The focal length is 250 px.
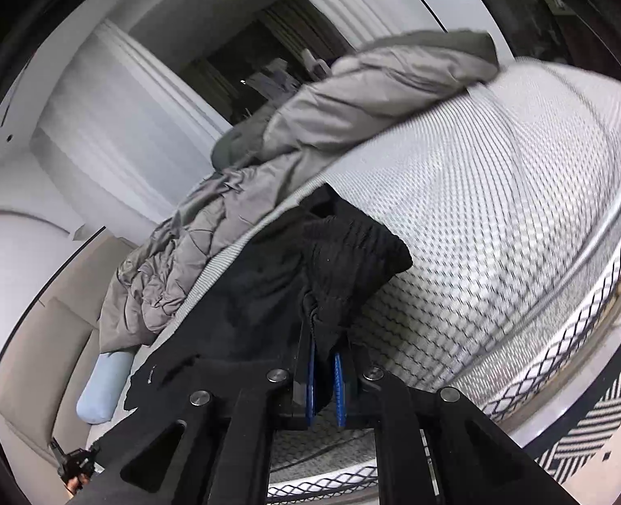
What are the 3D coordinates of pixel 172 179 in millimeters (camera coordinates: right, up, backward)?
(-1302, 697, -2034)

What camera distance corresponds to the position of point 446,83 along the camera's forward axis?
1.178 feet

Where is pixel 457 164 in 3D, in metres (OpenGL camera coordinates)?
(0.174, 0.107, -0.249)

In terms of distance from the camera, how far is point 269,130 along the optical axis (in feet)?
2.40

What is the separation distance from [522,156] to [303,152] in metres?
0.61

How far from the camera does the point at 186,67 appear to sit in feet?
9.14

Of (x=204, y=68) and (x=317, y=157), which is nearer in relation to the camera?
(x=317, y=157)

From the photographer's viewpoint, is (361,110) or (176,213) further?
(176,213)

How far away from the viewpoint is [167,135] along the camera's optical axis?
1.84 m

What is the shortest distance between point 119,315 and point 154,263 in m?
0.35

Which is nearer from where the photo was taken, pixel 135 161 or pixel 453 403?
pixel 453 403

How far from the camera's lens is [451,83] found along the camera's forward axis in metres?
0.35

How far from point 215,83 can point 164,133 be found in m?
2.14

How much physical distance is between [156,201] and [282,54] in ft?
11.18

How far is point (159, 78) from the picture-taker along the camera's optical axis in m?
1.39

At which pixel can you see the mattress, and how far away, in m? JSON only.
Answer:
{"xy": [492, 196], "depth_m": 0.178}

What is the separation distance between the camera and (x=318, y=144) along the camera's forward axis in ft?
2.08

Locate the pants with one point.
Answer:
(350,253)

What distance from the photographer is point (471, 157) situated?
23.6 cm
